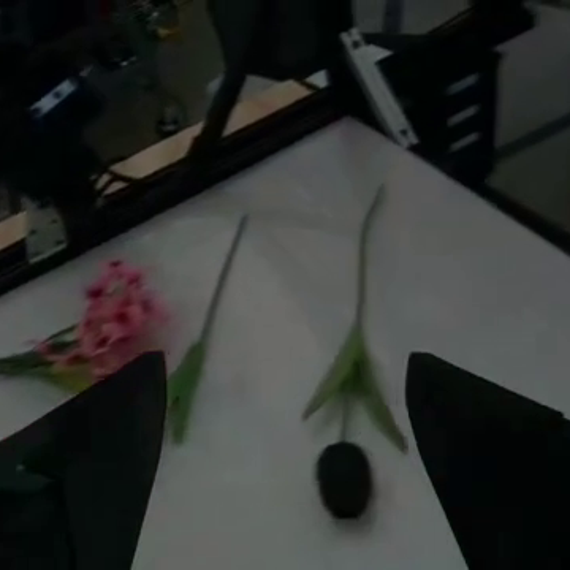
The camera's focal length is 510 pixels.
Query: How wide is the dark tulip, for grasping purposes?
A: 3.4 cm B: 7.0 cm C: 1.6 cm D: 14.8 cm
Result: A
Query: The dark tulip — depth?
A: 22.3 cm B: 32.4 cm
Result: B
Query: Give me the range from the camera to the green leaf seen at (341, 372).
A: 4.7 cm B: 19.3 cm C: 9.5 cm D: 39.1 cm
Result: D
